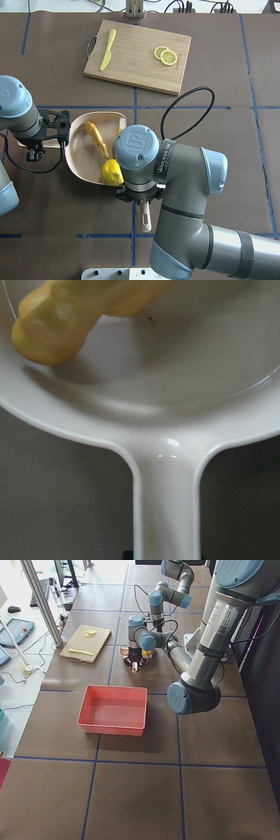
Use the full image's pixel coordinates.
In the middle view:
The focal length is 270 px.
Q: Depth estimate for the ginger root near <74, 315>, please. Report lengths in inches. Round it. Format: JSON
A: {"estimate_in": 5}
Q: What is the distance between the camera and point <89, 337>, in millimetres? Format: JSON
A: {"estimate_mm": 174}
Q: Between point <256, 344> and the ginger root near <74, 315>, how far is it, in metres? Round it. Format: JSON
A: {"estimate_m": 0.11}
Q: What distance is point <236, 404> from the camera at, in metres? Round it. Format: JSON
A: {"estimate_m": 0.16}
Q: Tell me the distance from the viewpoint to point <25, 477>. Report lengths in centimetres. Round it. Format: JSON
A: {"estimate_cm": 19}
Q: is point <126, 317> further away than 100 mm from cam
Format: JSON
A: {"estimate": true}
